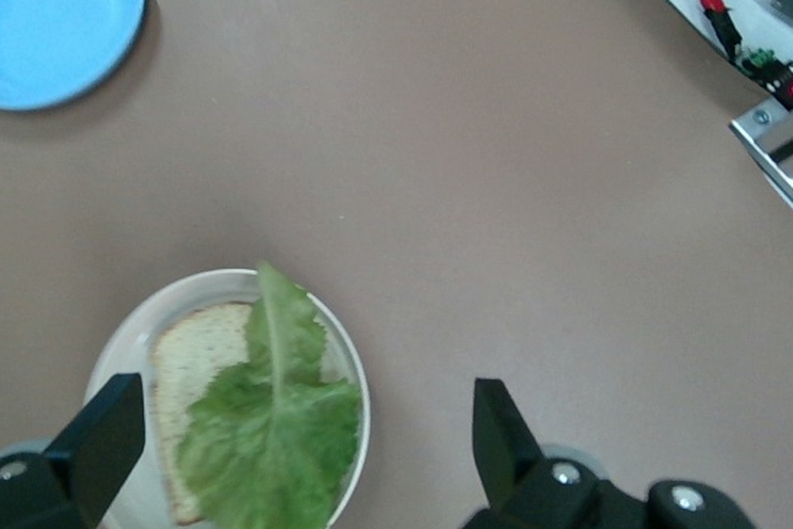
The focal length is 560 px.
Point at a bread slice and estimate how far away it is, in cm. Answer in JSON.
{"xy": [204, 343], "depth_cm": 41.4}
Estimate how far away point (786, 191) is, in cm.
41.2
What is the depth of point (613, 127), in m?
0.45
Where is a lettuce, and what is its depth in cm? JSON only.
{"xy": [265, 454], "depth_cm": 37.0}
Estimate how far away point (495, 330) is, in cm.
40.6
